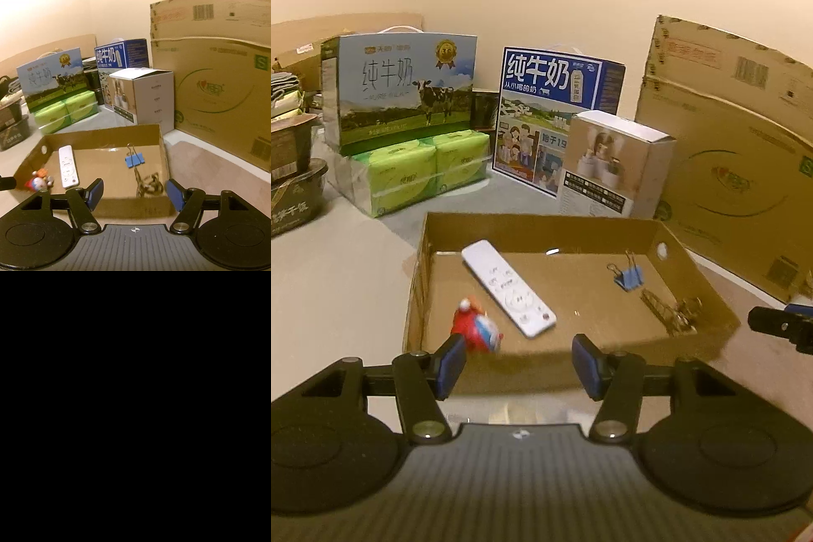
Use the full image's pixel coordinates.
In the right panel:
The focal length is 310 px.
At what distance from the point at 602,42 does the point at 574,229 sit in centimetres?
95.2

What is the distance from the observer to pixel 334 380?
7.4 cm

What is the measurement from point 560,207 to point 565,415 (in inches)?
13.47

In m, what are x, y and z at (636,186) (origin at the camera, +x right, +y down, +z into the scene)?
(0.130, -0.114, 0.401)

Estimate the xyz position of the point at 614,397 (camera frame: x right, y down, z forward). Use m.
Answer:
(0.020, 0.034, 0.076)

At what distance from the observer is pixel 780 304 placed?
436 millimetres

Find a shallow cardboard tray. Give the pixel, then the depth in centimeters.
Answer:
(540, 225), 40.1 centimeters

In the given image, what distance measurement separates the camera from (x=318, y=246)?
0.362 m

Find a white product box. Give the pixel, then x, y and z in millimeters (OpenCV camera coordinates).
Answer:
[612, 162], at (99, -149, 407)

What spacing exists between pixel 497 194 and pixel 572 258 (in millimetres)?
216

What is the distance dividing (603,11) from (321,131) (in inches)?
41.05

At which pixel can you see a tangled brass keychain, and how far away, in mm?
[673,311], 360 mm

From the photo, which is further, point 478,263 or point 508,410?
point 478,263

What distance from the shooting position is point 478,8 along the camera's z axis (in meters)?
1.087

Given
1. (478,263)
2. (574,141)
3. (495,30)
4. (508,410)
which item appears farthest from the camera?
(495,30)

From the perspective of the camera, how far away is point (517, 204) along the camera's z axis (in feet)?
1.790

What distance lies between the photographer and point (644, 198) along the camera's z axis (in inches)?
17.48

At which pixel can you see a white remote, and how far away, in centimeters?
[508,287], 34.5 centimeters

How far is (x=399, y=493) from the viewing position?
3.9 centimetres

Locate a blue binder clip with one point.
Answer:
(628, 276)

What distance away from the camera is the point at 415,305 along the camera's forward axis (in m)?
0.248

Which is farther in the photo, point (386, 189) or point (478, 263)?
point (386, 189)
